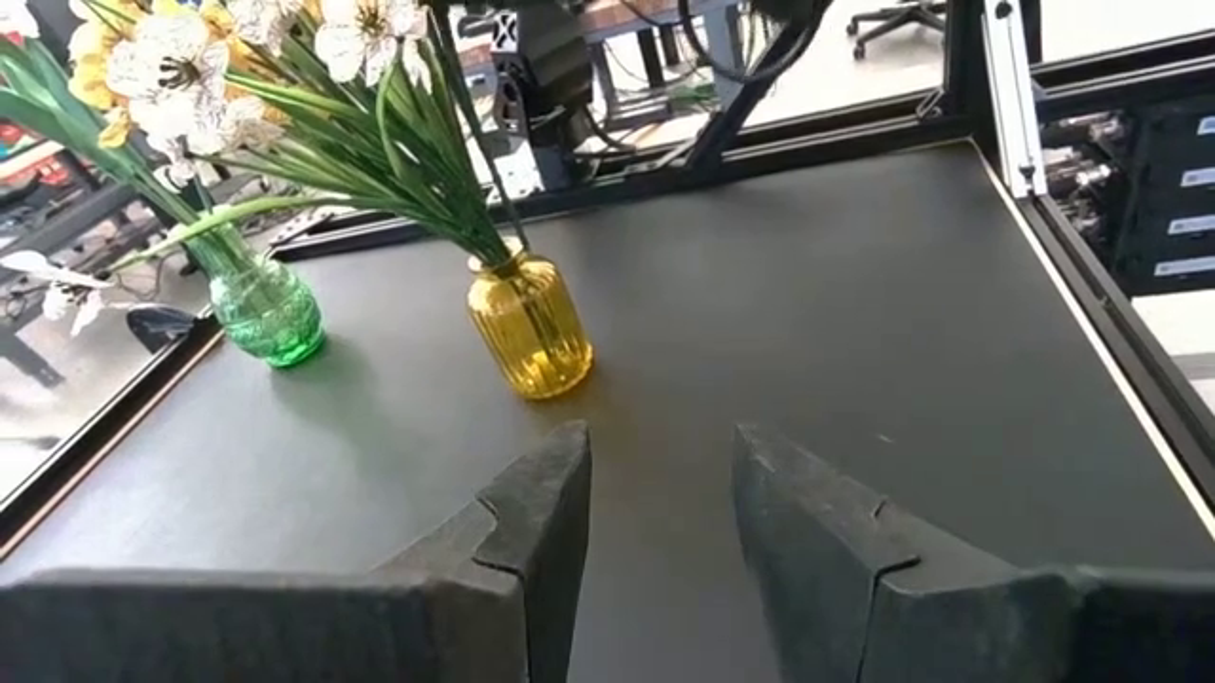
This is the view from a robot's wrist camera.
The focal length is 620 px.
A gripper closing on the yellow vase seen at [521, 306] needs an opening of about 60 mm.
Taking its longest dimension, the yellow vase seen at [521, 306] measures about 91 mm.
